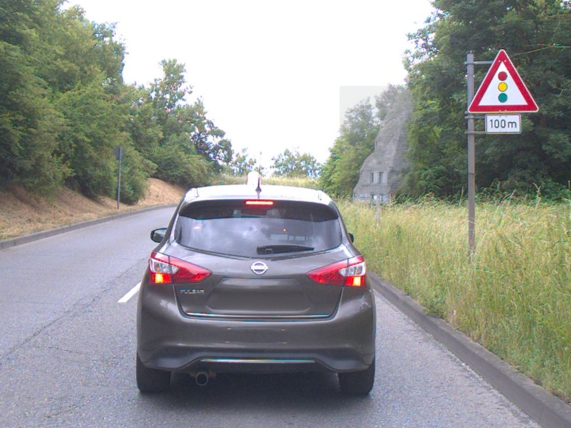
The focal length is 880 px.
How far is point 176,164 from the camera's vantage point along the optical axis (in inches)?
2827

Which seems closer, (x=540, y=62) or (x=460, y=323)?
(x=460, y=323)

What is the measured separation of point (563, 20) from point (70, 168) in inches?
758

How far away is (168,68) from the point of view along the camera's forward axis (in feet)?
257

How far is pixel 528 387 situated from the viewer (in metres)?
6.43

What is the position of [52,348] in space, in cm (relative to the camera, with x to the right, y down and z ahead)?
(-217, 120, 824)

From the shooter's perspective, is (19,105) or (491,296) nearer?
(491,296)

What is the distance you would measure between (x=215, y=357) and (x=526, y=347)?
2.74 meters

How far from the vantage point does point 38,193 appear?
30.3 m

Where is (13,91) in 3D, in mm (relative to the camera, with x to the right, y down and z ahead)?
(-8346, -3570, 26748)

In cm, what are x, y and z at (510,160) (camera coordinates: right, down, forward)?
(918, -208, 3567)

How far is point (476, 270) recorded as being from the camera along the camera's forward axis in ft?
29.3

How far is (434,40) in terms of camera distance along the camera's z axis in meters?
33.9

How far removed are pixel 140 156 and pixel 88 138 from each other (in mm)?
27454

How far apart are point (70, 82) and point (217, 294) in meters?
34.4

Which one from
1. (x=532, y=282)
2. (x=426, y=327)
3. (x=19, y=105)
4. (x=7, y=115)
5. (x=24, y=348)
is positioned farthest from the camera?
(x=19, y=105)

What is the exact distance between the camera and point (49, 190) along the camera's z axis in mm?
30313

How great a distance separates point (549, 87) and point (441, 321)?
77.4 ft

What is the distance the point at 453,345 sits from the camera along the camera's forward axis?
28.3 feet

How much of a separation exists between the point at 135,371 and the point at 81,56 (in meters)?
33.2

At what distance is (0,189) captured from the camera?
27925 mm

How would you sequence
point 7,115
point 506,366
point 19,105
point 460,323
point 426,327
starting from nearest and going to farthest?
1. point 506,366
2. point 460,323
3. point 426,327
4. point 7,115
5. point 19,105
